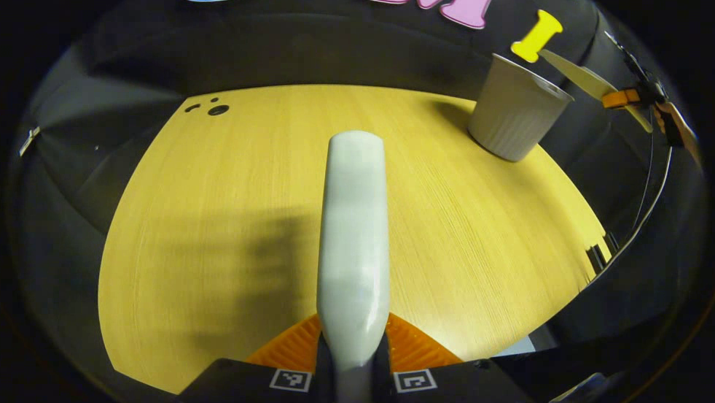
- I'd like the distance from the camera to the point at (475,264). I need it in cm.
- around 27.6 cm
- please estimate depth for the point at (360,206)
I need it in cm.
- around 12.1 cm
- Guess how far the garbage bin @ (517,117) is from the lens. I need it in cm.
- around 35.1 cm
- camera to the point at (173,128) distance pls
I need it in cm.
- around 39.2 cm
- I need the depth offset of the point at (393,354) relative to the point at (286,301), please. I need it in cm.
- around -13.2 cm
